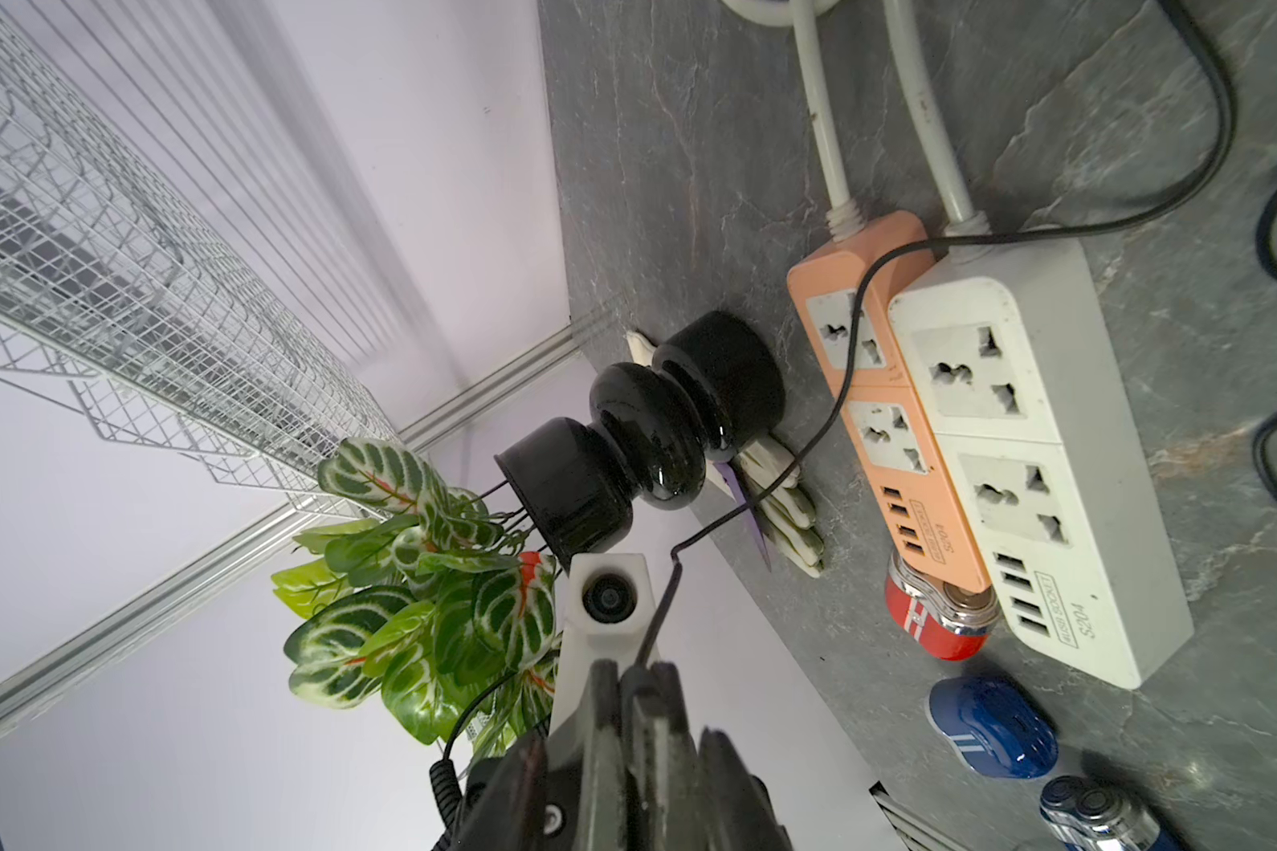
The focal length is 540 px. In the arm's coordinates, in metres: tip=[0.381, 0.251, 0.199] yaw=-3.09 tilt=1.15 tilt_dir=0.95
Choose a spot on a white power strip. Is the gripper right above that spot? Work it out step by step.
White power strip: at (996, 322)
Where the gripper would land: (629, 758)
Offset right in the picture ≈ -0.022 m (measured in the arm's xy plane; from this camera angle, the point appears right of the landing spot)
Offset up in the picture ≈ -0.040 m (measured in the arm's xy plane; from this camera angle, the point appears above the landing spot)
Picture right, in the arm's axes = (cos(yaw), sin(yaw)) = (cos(-3.09), sin(-3.09)) = (-0.999, -0.052)
Picture up, in the arm's axes = (-sin(yaw), cos(yaw)) = (0.052, -0.999)
Move = offset right · picture right + offset up · picture up = -0.022 · (-0.999, -0.052) + (-0.040) · (0.052, -0.999) = (0.020, 0.041) m
Goal = tip + move = (0.381, 0.251) + (0.020, 0.041) = (0.401, 0.292) m
Distance to move = √(0.020² + 0.041²) = 0.046 m
Lined up (within 0.02 m)? 0.046 ≥ 0.02, so no
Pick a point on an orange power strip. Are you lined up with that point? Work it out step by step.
Orange power strip: at (883, 413)
Where the gripper would land: (629, 758)
Offset right in the picture ≈ -0.024 m (measured in the arm's xy plane; from this camera angle, the point appears right of the landing spot)
Offset up in the picture ≈ -0.110 m (measured in the arm's xy plane; from this camera angle, the point appears above the landing spot)
Picture right, in the arm's axes = (cos(yaw), sin(yaw)) = (cos(-3.09), sin(-3.09)) = (-0.999, -0.052)
Picture up, in the arm's axes = (-sin(yaw), cos(yaw)) = (0.052, -0.999)
Move = offset right · picture right + offset up · picture up = -0.024 · (-0.999, -0.052) + (-0.110) · (0.052, -0.999) = (0.018, 0.111) m
Goal = tip + move = (0.381, 0.251) + (0.018, 0.111) = (0.399, 0.362) m
Distance to move = √(0.018² + 0.111²) = 0.112 m
Lined up (within 0.02 m)? 0.112 ≥ 0.02, so no
